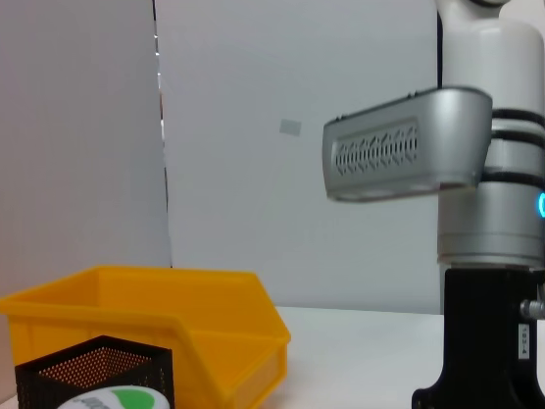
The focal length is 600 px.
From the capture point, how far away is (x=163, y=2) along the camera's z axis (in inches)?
34.59

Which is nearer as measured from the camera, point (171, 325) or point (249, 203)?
point (171, 325)

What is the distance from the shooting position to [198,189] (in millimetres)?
909

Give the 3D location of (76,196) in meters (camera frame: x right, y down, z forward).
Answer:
(-0.228, -0.009, 0.704)

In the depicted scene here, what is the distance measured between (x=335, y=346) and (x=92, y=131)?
15.40 inches

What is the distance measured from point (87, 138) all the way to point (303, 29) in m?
0.327

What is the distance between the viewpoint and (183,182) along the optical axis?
2.994 ft

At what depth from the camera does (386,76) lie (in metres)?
0.809

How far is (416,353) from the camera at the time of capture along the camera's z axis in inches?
26.36

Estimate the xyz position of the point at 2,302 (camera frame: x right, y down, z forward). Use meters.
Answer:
(-0.223, 0.081, 0.502)

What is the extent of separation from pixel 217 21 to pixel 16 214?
0.411m

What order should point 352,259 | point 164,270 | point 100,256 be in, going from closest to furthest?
1. point 164,270
2. point 100,256
3. point 352,259

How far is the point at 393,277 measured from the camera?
0.844 meters

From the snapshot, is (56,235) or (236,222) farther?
(236,222)

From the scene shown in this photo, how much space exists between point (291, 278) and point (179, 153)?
0.829 ft

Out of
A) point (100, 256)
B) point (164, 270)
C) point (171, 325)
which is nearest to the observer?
point (171, 325)

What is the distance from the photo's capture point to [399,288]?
2.768 feet

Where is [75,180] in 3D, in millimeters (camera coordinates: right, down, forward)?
(-228, -27, 702)

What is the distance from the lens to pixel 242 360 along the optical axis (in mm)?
559

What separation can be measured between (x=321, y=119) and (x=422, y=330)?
0.317m

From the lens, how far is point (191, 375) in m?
0.443

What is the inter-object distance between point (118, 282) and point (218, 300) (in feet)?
0.372
